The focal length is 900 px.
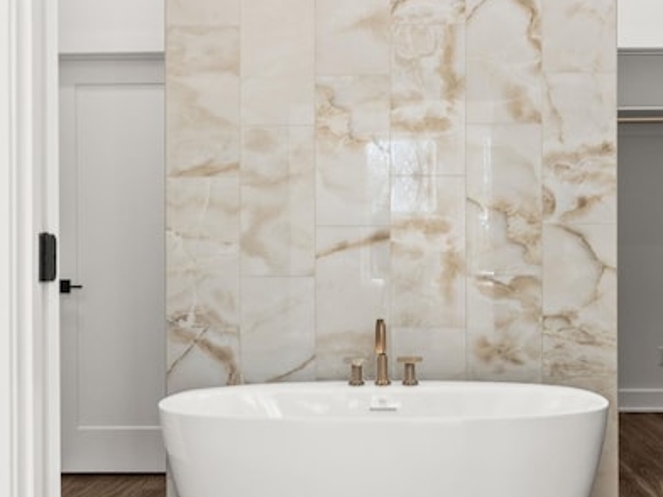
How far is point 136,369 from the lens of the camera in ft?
14.2

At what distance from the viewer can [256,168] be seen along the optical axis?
133 inches

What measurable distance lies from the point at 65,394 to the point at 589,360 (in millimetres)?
2446

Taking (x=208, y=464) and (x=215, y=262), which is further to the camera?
(x=215, y=262)

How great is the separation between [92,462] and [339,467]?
7.29 ft

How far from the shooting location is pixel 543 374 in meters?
3.33

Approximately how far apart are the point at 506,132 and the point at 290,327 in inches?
42.9

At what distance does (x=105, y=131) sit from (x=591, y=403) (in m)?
2.65

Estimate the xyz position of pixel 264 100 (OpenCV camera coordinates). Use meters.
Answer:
(-0.25, -0.55, 3.39)

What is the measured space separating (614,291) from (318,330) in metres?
1.11

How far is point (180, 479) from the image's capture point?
267 cm

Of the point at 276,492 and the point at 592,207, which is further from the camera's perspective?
the point at 592,207

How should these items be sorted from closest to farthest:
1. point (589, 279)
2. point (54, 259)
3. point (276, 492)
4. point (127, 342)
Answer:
point (54, 259)
point (276, 492)
point (589, 279)
point (127, 342)

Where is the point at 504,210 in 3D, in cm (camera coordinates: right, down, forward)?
(65, -14, 334)

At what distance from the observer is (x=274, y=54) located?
3.39 metres

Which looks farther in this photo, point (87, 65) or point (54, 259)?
point (87, 65)

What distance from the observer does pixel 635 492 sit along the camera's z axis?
3828 mm

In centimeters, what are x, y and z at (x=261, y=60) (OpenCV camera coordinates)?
(-26, -70, 339)

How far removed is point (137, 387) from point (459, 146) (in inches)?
78.7

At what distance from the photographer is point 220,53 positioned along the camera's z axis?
340 cm

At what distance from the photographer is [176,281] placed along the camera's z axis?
341cm

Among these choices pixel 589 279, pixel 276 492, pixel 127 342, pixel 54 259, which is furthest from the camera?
pixel 127 342

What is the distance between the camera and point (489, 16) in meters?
3.36
